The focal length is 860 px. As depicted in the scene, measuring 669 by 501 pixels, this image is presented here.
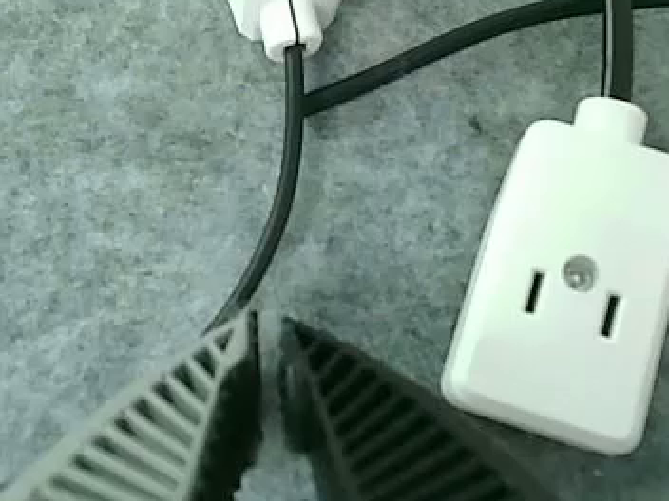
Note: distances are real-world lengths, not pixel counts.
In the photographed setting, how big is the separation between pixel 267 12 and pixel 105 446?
8.1 cm

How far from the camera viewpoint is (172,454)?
9.6 cm

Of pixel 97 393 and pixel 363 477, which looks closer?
pixel 363 477

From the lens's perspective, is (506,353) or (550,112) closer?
(506,353)

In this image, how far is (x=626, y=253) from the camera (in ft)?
0.442

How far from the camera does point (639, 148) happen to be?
13.9 centimetres

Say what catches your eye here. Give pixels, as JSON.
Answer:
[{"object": "black cord", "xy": [286, 190]}]

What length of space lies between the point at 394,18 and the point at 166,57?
1.78 inches

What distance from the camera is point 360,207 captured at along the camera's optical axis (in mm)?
159

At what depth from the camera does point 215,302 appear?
0.509 ft

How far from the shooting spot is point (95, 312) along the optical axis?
0.155 meters

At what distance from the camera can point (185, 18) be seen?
6.57 inches

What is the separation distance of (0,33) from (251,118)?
2.06 inches

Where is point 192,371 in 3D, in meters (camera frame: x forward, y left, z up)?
(0.111, 0.018, -0.015)

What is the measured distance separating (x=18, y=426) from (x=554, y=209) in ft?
0.320

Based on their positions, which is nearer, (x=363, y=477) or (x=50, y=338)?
(x=363, y=477)

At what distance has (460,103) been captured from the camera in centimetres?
16.3

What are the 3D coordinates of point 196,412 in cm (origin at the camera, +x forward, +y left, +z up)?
(10.4, 1.6, -1.9)
